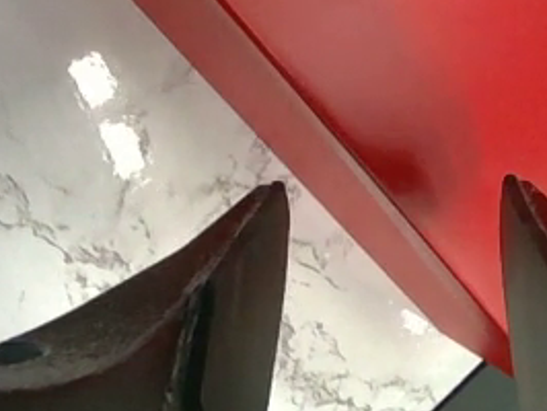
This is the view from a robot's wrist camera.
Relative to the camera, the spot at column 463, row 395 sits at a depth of 32 cm.
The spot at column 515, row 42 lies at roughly 15 cm from the camera.
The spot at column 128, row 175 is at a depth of 20 cm.
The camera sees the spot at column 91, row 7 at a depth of 17 cm.
